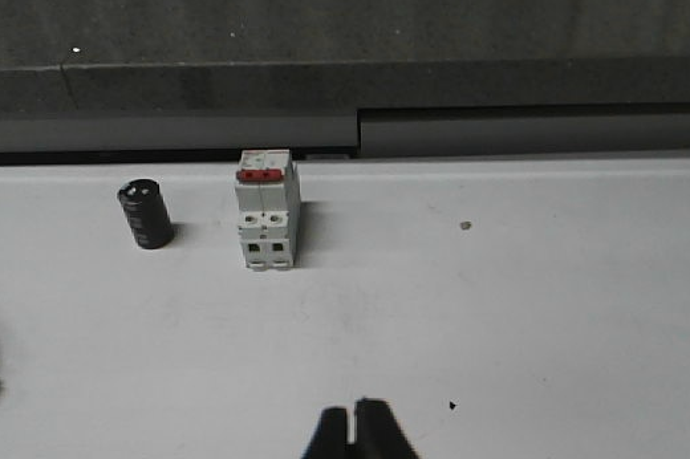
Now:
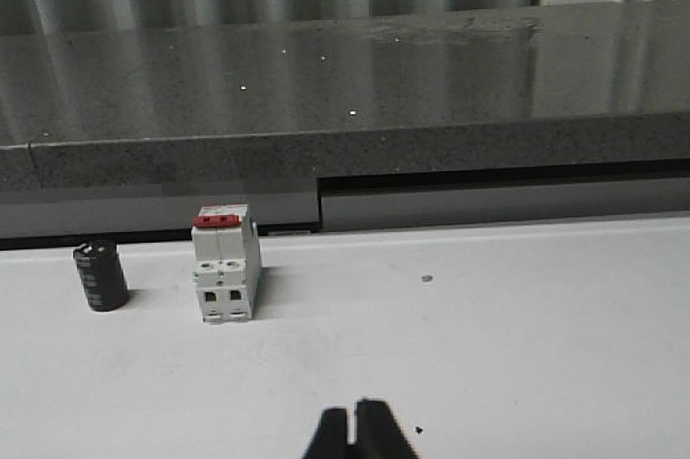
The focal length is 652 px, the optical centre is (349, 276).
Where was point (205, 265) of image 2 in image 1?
[248, 219]
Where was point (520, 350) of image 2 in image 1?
[553, 320]
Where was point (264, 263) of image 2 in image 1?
[303, 197]
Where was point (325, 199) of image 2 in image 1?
[365, 124]
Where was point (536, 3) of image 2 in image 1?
out of view
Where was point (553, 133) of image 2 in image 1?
[613, 71]
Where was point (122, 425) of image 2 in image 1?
[180, 382]
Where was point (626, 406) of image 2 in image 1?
[648, 390]
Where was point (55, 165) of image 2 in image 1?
[88, 88]
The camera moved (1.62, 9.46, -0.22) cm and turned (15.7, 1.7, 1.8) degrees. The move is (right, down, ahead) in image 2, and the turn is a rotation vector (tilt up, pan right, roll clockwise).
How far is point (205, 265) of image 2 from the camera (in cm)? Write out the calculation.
Same point in image 1: (248, 219)
Lens distortion: small
Without the rotation = (248, 219) rotated by (-15.7, -1.7, -1.8) degrees = (227, 403)
Parallax in y = 403 - 265 = 138 px
Pixels from centre = 403 - 276 = 127 px
Depth = (focal length · move down - pixels from centre · move ahead) / parallax = (652 · 9.46 - 127 · (-0.22)) / 138 = (6167.92 - (-27.94)) / 138 = 6195.86 / 138 = 44.9 cm
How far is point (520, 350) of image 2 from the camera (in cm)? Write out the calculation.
Same point in image 1: (553, 320)
Lens distortion: small
Without the rotation = (553, 320) rotated by (-15.7, -1.7, -1.8) degrees = (547, 500)
Parallax in y = 500 - 350 = 150 px
Pixels from centre = 500 - 276 = 224 px
Depth = (focal length · move down - pixels from centre · move ahead) / parallax = (652 · 9.46 - 224 · (-0.22)) / 150 = (6167.92 - (-49.28)) / 150 = 6217.2 / 150 = 41.4 cm
